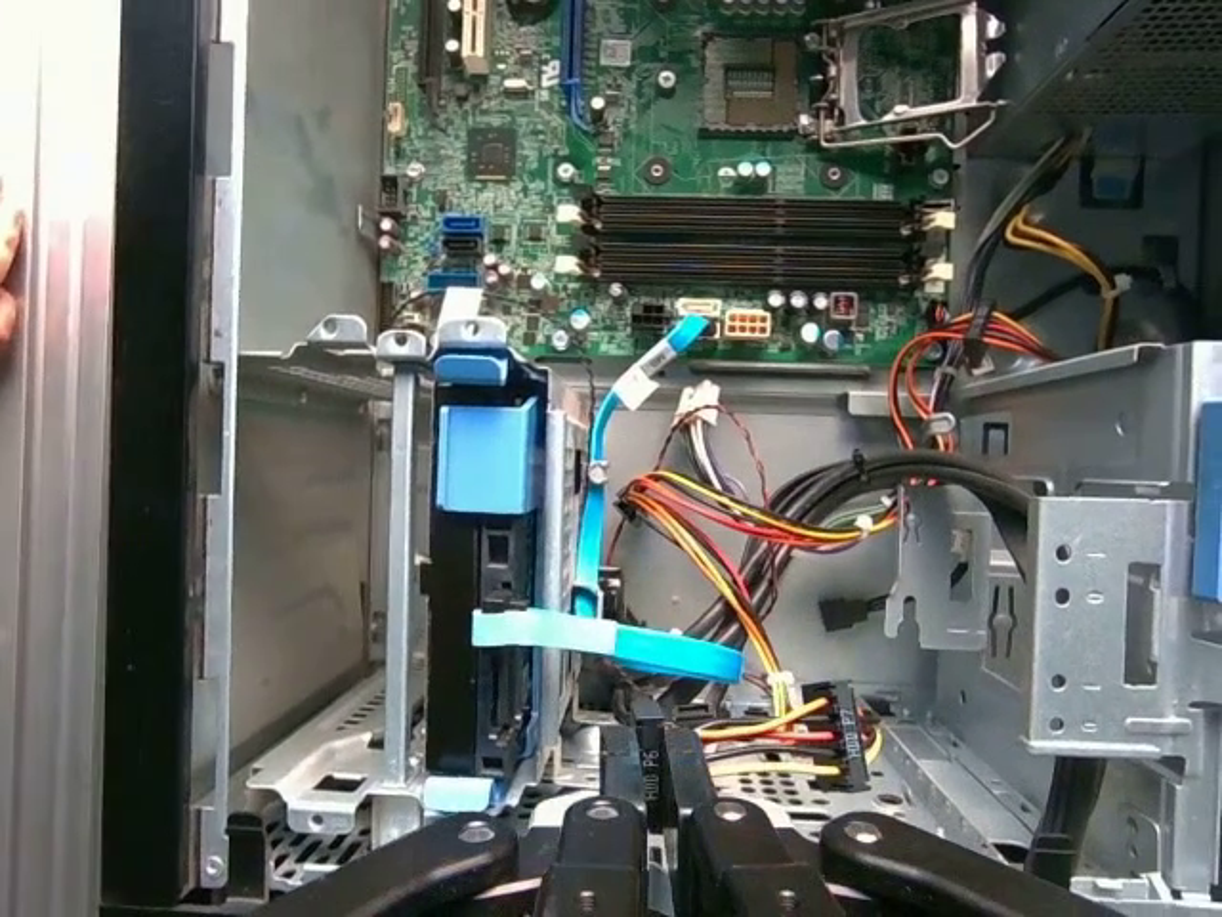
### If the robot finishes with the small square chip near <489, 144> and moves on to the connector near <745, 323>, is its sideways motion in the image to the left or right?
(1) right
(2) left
(1)

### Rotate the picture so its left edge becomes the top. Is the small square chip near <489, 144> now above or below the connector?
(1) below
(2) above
(2)

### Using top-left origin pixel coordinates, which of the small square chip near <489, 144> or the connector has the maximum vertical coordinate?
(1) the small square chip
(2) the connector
(2)

